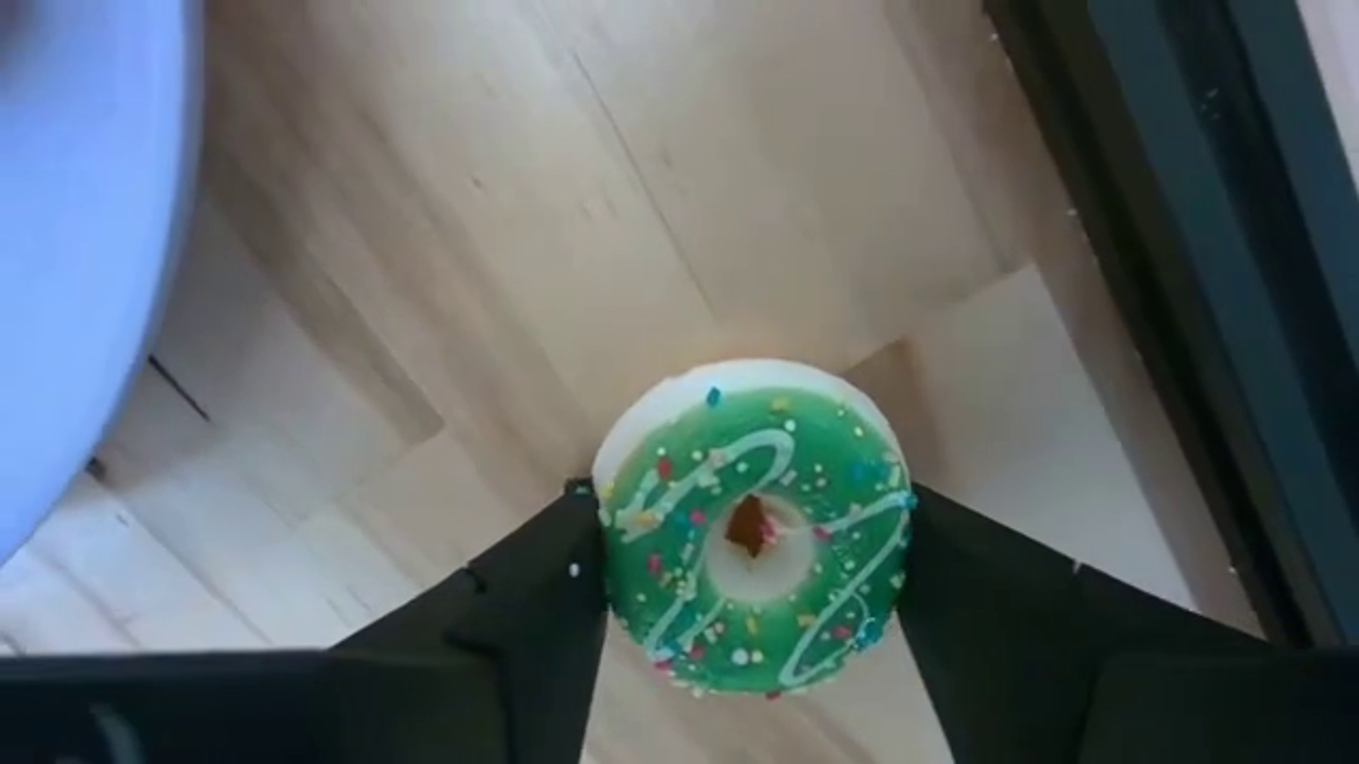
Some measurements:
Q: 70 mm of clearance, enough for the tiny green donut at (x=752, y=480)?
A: yes
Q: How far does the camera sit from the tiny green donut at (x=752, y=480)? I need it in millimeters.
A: 92 mm
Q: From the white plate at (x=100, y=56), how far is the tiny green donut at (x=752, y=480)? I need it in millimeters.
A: 94 mm
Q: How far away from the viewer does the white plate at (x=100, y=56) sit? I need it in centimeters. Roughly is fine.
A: 8 cm
